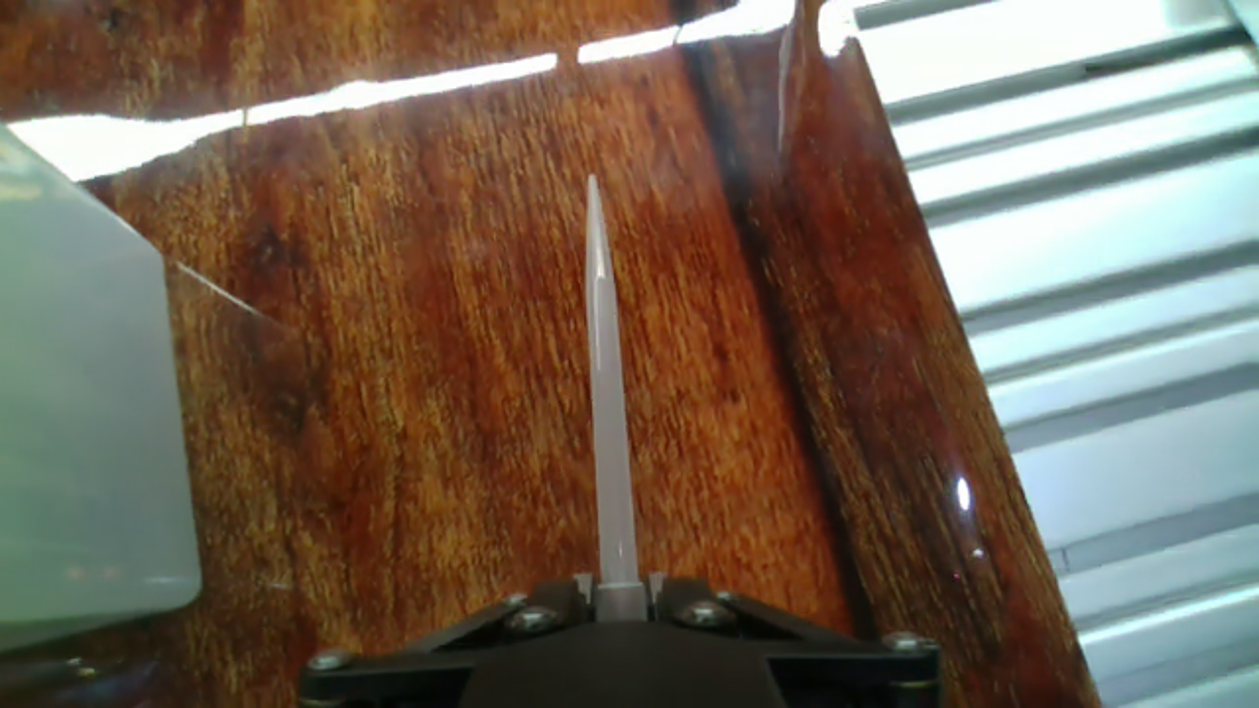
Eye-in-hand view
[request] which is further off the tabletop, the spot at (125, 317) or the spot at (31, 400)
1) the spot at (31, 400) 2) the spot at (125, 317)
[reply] 1
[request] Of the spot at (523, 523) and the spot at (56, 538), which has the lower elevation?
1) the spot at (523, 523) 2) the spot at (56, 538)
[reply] 1
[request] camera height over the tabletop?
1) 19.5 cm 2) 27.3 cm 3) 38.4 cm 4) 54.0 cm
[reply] 2
